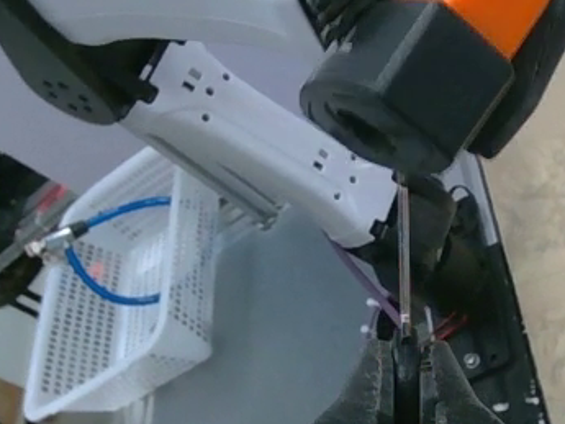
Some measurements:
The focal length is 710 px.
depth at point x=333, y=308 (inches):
30.3
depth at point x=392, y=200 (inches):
21.6
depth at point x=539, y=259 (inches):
24.0
